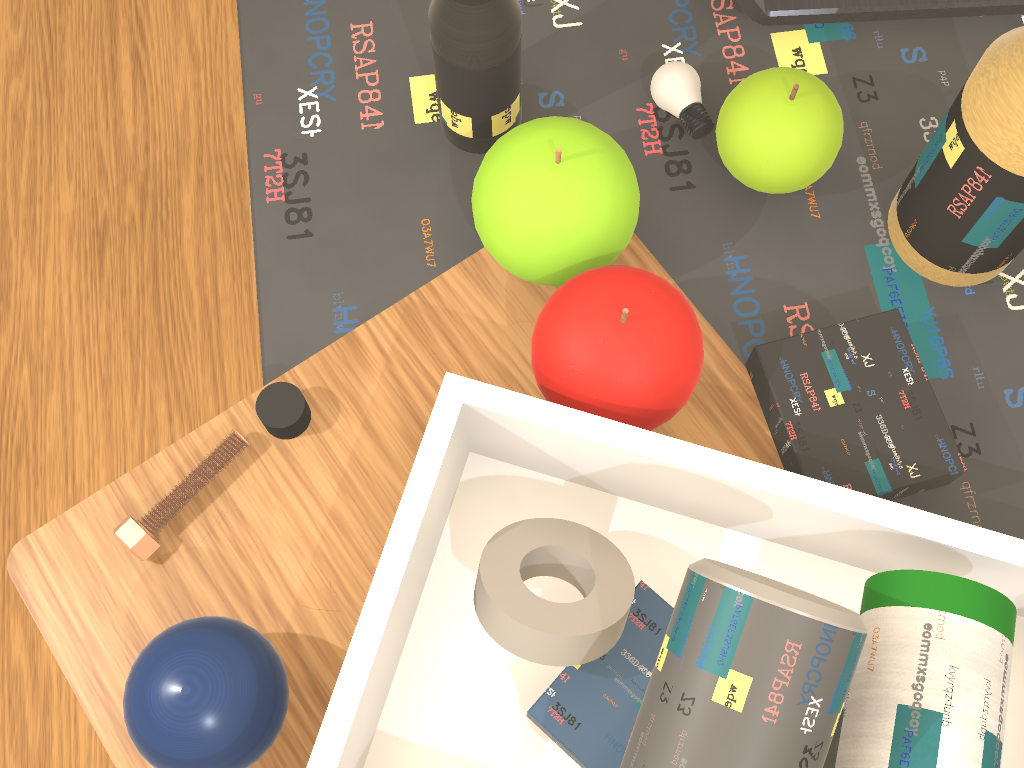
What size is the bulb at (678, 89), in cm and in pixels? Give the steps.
Physical span ≈ 4.1 cm
Edge pixels: (658, 69), (713, 124)
Apparent span = √((713 − 658)² + (124 − 69)²) = 78 px
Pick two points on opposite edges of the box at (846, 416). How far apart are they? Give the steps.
Physical span ≈ 7.5 cm
Edge pixels: (775, 443), (930, 386)
Apparent span = √((930 − 775)² + (443 − 386)²) = 165 px
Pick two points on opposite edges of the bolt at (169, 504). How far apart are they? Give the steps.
Physical span ≈ 7.1 cm
Edge pixels: (126, 548), (240, 434)
Apparent span = √((240 − 126)² + (548 − 434)²) = 161 px
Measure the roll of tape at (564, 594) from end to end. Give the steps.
Physical span ≈ 6.3 cm
Edge pixels: (477, 573), (628, 610)
Apparent span = √((628 − 477)² + (610 − 573)²) = 155 px
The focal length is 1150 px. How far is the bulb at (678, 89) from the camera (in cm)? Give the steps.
Depth = focal length × physical span / apparent span = 1150 × 4.1 / 78 = 60.4 cm
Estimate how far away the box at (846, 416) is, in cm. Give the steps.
Depth = focal length × physical span / apparent span = 1150 × 7.5 / 165 = 52.3 cm
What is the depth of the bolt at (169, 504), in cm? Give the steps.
Depth = focal length × physical span / apparent span = 1150 × 7.1 / 161 = 50.7 cm
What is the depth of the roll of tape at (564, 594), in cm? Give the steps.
Depth = focal length × physical span / apparent span = 1150 × 6.3 / 155 = 46.7 cm
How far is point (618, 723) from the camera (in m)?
0.477
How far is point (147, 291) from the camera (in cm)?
124.9
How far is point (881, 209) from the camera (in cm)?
59.3
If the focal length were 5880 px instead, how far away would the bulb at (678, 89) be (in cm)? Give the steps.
Depth = focal length × physical span / apparent span = 5880 × 4.1 / 78 = 309.1 cm
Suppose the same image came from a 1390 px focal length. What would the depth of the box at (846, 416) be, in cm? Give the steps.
Depth = focal length × physical span / apparent span = 1390 × 7.5 / 165 = 63.2 cm
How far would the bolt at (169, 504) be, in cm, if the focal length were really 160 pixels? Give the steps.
Depth = focal length × physical span / apparent span = 160 × 7.1 / 161 = 7.1 cm
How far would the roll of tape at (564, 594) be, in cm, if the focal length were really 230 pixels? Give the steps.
Depth = focal length × physical span / apparent span = 230 × 6.3 / 155 = 9.3 cm
